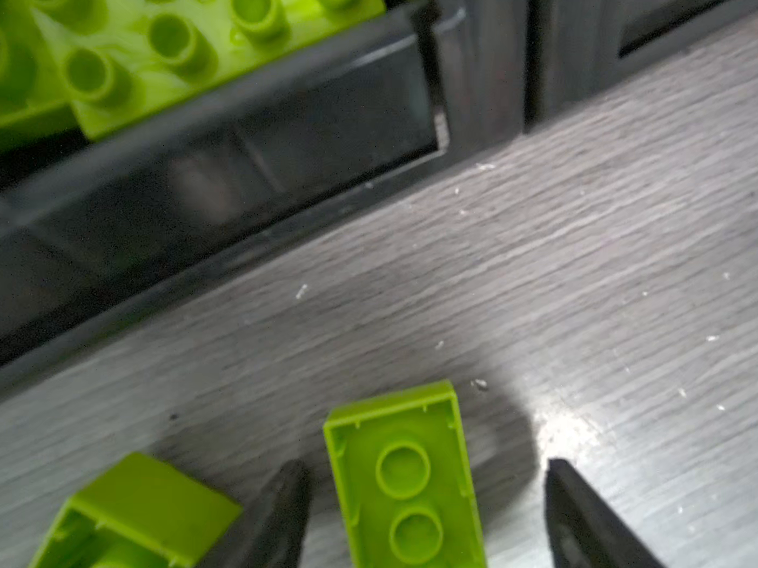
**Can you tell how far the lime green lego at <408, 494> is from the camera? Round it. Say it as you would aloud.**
Eight centimetres

